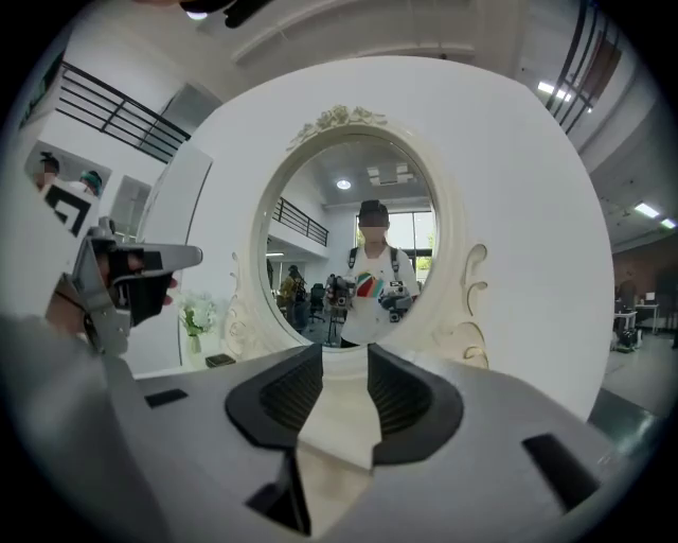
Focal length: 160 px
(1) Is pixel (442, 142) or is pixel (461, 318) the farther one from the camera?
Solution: Pixel (442, 142)
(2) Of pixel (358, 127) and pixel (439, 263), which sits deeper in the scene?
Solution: Pixel (358, 127)
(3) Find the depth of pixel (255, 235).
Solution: 42.7 centimeters
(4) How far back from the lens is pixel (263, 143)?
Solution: 53.7 centimeters
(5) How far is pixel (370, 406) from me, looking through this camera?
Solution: 24.9 centimeters
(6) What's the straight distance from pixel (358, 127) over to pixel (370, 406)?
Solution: 65.3 centimeters
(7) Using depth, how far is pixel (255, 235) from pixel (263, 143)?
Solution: 45.4 centimeters
